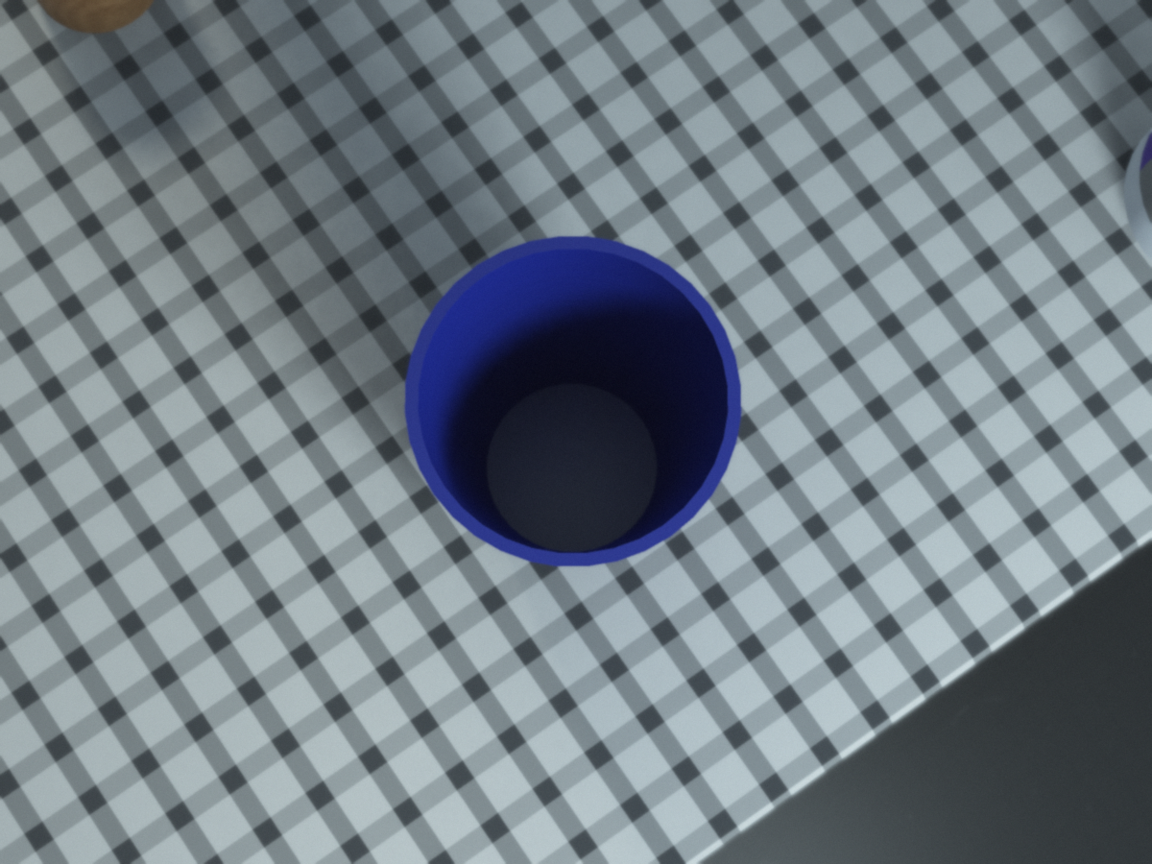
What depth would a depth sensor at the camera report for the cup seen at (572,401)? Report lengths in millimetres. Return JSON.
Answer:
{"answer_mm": 523}
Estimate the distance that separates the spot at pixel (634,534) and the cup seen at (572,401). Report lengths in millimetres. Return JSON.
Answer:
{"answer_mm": 64}
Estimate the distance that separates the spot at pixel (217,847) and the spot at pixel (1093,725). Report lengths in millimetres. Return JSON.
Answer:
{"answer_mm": 1010}
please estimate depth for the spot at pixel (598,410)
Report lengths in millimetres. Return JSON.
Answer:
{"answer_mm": 523}
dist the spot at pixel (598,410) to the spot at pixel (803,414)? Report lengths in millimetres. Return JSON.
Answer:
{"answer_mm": 57}
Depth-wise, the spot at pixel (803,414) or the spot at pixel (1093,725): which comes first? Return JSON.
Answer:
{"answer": "spot at pixel (803,414)"}
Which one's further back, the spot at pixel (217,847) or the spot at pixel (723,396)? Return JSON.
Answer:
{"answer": "spot at pixel (217,847)"}
